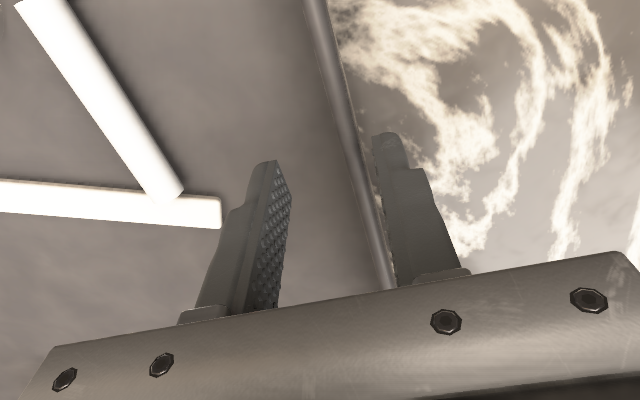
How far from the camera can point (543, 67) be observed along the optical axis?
0.224 metres

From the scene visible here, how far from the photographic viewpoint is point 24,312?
1.107ft

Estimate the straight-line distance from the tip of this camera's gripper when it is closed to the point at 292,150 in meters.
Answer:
0.096

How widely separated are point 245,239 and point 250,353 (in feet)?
0.168

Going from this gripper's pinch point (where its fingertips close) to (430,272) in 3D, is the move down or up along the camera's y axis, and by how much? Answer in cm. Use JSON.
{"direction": "down", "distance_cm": 2.9}

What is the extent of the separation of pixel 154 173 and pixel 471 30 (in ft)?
0.663

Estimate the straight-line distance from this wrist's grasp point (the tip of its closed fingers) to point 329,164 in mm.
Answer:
98

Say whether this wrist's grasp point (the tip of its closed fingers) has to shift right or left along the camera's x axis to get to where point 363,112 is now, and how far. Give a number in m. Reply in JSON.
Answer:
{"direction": "right", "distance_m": 0.024}

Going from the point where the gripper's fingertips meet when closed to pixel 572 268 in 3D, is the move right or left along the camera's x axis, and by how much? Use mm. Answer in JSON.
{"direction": "right", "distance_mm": 37}

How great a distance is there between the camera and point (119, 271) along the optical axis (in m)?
0.308

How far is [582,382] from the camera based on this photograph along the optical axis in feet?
0.164

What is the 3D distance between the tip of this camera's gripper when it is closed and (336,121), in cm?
1.9

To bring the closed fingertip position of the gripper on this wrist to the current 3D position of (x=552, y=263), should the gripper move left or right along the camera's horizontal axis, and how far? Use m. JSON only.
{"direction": "right", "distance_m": 0.035}

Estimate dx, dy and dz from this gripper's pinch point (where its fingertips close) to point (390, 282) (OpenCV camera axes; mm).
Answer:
(33, 56, 46)

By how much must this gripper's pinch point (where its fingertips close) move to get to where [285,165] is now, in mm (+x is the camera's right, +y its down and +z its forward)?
(-27, -10, 98)

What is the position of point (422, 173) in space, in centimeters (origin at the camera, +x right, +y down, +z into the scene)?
(3.1, -0.8, 11.6)

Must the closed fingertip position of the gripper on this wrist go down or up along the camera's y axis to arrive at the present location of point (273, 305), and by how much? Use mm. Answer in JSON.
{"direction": "down", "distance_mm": 44}

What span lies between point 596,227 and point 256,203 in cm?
28.8

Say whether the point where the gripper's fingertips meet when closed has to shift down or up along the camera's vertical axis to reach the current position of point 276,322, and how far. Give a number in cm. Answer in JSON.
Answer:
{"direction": "down", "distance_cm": 3.5}

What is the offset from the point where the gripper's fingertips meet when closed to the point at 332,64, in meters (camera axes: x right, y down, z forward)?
(0.001, -0.035, -0.019)
